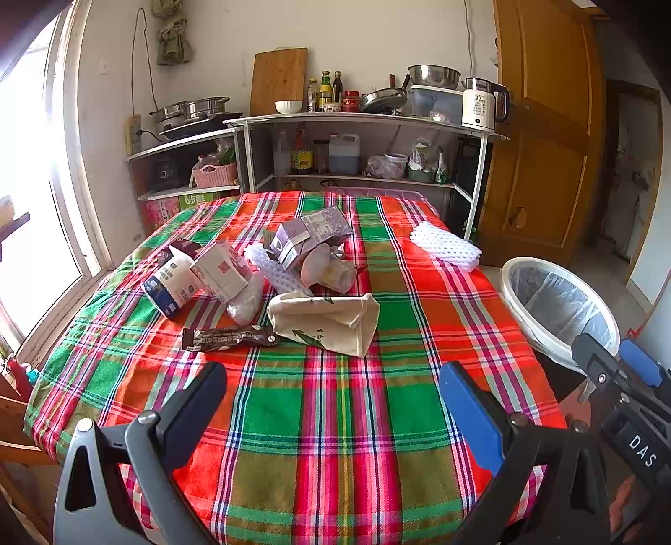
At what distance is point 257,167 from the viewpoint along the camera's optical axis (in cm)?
104.5

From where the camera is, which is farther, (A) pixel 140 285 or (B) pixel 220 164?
(B) pixel 220 164

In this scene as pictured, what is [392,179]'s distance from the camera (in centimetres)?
117.8

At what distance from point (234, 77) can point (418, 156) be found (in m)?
1.140

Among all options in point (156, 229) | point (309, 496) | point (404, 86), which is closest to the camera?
point (309, 496)

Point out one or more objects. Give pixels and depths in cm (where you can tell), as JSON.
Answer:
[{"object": "purple carton", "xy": [311, 240], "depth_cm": 23.5}, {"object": "white foam net", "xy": [445, 248]}, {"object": "clear plastic cup", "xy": [331, 270]}, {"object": "table", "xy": [319, 452], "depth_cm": 14.7}, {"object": "dark brown wrapper", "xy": [229, 336], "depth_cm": 22.0}, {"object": "white box", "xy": [220, 273], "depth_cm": 22.2}]

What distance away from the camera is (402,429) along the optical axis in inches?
6.25

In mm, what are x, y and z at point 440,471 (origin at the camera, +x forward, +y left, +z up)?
(129, -73, -123)

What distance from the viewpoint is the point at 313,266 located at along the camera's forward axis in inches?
9.39

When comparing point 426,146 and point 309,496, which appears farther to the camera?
point 426,146

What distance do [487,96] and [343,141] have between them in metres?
0.727

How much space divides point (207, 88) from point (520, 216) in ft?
6.274

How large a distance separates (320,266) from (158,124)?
1.560m

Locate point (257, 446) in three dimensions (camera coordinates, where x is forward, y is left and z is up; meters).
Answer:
(0.148, 0.051, -0.108)

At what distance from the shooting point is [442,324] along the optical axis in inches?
9.52

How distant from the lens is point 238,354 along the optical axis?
214 millimetres

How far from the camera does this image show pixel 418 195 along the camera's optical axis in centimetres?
119.5

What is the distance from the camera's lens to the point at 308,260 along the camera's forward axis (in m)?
0.235
